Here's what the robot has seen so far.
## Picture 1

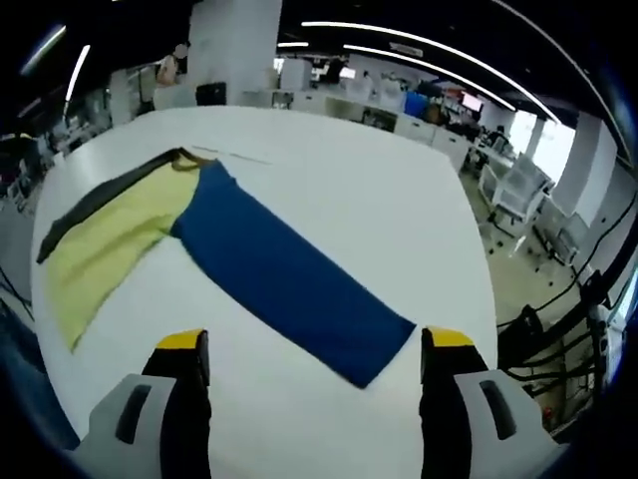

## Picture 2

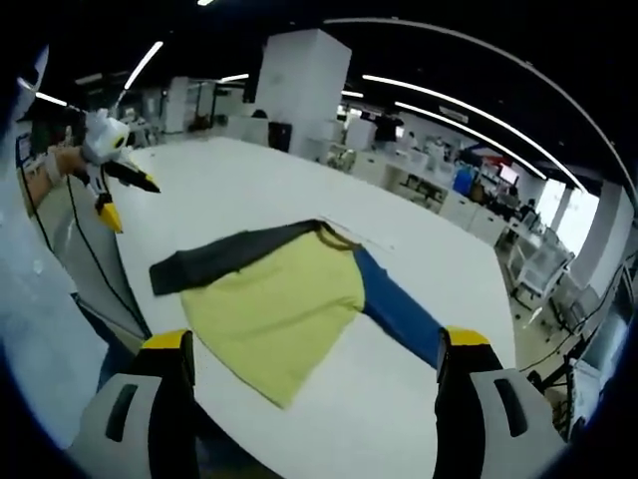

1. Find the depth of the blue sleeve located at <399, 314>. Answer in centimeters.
Depth: 38.7 centimetres.
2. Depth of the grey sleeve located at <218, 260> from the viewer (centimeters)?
That's 39.6 centimetres.
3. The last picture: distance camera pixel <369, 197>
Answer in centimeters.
96.5 centimetres.
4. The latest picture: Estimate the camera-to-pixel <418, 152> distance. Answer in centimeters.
Roughly 204.6 centimetres.
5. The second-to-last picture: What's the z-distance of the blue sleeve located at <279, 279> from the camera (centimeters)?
Close to 21.5 centimetres.
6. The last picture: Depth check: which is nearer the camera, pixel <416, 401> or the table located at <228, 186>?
Pixel <416, 401>, I think.
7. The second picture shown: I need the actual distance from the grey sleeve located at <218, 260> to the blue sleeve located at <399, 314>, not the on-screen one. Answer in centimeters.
Around 38.2 centimetres, point to point.
